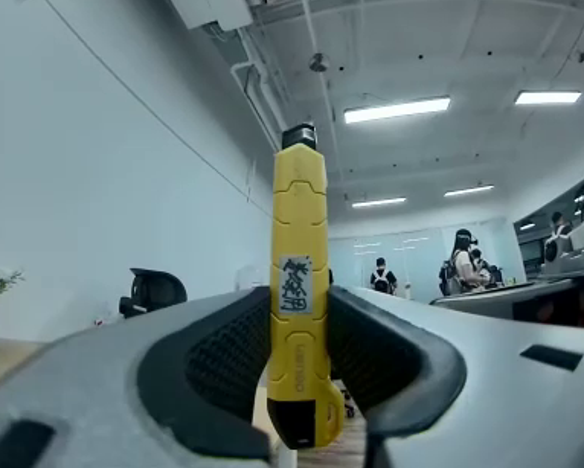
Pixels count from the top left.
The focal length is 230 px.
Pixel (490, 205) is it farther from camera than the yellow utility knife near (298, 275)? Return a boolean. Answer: True
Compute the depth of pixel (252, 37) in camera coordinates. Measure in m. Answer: Seen from the camera, pixel (252, 37) lies at a depth of 1.427 m.
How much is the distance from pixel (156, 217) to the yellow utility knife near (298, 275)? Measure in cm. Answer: A string stretched from pixel (156, 217) to the yellow utility knife near (298, 275) would measure 154.9 cm.
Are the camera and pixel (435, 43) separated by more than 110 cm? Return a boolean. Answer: True
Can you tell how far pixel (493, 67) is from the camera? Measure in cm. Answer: Pixel (493, 67) is at a depth of 203.4 cm.
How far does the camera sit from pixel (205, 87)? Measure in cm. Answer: Pixel (205, 87) is at a depth of 181.7 cm.
